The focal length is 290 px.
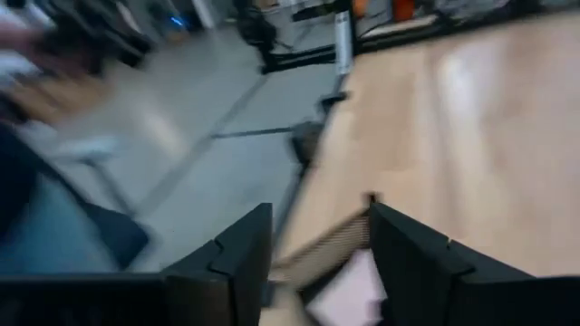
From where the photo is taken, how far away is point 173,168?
7.715 feet

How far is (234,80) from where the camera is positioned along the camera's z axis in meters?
3.78

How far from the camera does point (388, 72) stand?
1.997 ft

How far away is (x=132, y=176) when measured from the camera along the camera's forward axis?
2.47 m

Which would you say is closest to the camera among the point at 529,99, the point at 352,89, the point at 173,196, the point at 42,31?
the point at 529,99

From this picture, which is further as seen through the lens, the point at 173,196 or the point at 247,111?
the point at 247,111

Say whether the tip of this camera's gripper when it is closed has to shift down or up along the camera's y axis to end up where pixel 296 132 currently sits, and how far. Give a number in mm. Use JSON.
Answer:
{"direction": "up", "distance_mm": 64}

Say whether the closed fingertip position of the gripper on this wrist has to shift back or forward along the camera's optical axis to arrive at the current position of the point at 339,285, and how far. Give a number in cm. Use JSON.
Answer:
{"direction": "forward", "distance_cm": 15.4}

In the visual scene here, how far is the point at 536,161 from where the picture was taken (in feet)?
1.03

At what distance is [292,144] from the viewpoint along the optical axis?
16.32 inches

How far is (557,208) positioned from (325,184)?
9.23 inches

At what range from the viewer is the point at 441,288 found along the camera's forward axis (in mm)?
62

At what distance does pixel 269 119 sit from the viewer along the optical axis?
2.55 m

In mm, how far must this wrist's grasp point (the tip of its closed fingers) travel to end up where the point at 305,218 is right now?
247

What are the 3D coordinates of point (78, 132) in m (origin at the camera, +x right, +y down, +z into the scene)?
(-2.882, -0.433, 3.933)

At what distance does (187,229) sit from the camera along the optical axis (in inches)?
67.07

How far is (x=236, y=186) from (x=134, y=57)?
1.45 metres

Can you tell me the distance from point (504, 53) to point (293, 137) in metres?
0.43

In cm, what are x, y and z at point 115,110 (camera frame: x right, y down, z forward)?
(-255.3, -78.1, 423.0)

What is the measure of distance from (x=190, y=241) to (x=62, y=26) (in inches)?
53.25

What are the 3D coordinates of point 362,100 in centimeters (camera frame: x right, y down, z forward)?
(13.4, -11.9, 54.6)

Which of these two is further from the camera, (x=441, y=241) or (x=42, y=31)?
(x=42, y=31)

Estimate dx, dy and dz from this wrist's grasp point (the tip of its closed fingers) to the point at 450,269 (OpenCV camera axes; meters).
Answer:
(0.022, 0.003, -0.049)

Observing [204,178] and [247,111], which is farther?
[247,111]

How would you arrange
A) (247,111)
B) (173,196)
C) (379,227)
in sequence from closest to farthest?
1. (379,227)
2. (173,196)
3. (247,111)

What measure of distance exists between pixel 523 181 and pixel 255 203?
4.886 feet

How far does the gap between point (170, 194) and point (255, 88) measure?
1694mm
